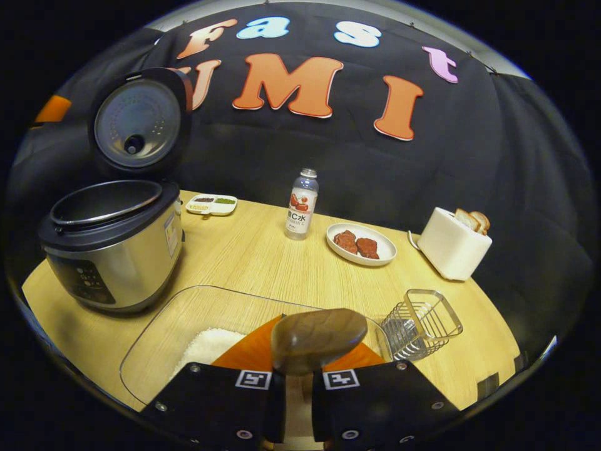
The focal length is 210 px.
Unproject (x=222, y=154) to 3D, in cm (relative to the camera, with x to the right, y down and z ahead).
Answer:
(-28.8, -30.1, 66.4)

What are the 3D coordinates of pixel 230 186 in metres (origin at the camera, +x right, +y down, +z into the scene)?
(-0.267, -0.169, 0.726)

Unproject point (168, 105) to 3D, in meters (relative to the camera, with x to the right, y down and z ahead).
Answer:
(-0.199, -0.208, 0.198)

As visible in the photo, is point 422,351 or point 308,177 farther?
point 308,177

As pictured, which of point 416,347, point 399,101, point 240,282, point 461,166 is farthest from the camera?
point 461,166

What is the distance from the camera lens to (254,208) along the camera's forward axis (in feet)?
2.174

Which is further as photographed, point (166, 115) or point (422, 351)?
point (166, 115)

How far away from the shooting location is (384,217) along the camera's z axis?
731mm

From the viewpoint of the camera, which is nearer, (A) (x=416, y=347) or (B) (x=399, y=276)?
(A) (x=416, y=347)

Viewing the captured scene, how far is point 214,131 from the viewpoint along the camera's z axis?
2.022 feet

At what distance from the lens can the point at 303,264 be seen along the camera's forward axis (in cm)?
41.1

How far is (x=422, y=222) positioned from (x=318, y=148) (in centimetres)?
53.4

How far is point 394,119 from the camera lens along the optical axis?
561 millimetres

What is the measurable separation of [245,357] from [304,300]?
0.780 ft

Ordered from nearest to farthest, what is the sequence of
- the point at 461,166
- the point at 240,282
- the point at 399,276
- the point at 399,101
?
the point at 240,282 < the point at 399,276 < the point at 399,101 < the point at 461,166

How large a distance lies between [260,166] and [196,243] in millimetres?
409

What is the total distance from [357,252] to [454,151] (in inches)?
25.18

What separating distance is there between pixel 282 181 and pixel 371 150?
0.343 m

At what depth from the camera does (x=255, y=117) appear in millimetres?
595

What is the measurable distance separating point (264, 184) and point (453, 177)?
30.15 inches

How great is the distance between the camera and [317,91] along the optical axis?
0.537 m

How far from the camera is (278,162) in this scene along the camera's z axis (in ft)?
2.211

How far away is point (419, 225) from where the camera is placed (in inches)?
28.66
